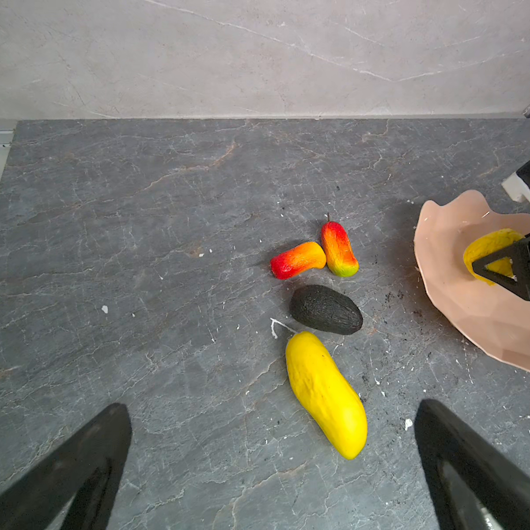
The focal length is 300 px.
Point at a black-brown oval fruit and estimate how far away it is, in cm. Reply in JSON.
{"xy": [323, 310], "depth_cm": 35.3}
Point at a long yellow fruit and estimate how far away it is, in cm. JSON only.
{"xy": [326, 394], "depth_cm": 30.2}
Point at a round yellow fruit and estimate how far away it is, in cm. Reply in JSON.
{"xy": [502, 238], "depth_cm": 38.7}
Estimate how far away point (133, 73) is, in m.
0.48
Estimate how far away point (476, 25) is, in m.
0.55
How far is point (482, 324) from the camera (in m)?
0.41
